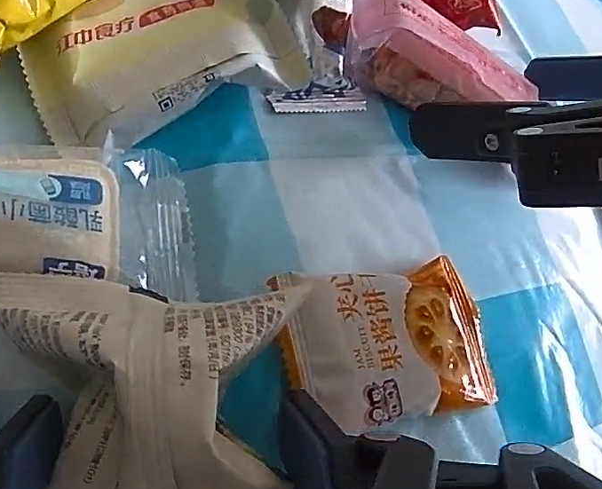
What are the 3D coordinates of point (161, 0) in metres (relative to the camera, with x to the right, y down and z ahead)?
(-0.045, -0.083, 0.211)

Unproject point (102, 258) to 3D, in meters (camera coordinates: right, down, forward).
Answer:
(-0.051, 0.004, 0.167)

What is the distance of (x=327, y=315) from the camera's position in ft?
0.593

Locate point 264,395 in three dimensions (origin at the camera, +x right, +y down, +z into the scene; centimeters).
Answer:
(-0.9, 4.1, 17.7)

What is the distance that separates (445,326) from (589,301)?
0.091 metres

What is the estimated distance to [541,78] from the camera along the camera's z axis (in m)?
0.250

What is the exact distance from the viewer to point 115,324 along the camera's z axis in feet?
0.435

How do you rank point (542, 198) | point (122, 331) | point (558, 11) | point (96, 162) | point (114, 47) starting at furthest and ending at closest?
point (558, 11) → point (114, 47) → point (96, 162) → point (542, 198) → point (122, 331)

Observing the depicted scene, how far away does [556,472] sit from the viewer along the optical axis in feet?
0.293

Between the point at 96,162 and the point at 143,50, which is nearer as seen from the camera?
the point at 96,162

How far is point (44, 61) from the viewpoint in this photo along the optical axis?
0.193 metres

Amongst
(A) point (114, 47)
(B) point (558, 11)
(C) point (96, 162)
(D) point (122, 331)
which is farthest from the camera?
(B) point (558, 11)

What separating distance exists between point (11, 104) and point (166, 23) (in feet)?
0.188

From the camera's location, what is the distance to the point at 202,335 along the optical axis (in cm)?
13.2

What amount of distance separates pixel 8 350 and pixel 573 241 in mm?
218

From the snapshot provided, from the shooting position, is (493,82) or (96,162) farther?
(493,82)

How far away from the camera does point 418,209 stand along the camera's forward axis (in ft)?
0.756

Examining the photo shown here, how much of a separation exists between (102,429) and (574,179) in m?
0.121

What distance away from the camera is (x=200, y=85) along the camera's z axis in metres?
0.195

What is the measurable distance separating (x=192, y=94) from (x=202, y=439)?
113 mm

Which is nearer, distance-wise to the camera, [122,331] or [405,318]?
[122,331]

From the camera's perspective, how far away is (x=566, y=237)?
0.853 ft

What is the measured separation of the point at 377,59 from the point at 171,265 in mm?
104
